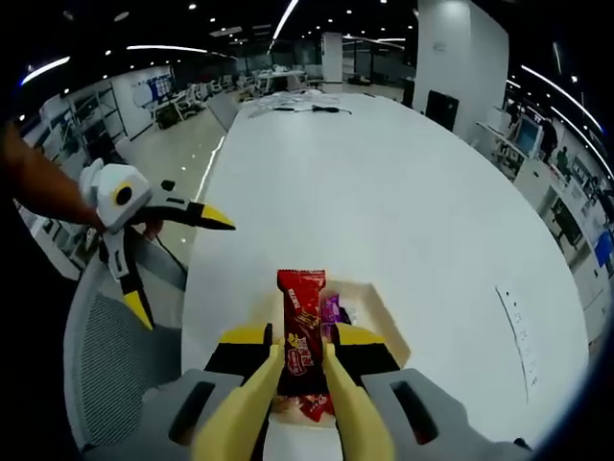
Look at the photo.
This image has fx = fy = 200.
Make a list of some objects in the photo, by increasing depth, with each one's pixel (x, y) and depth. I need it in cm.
1. purple snack packet: [329, 306], 24.8 cm
2. beige tray: [362, 301], 26.9 cm
3. grey mesh chair: [224, 107], 88.0 cm
4. grey mesh chair: [214, 87], 433.9 cm
5. grey mesh chair: [226, 82], 434.0 cm

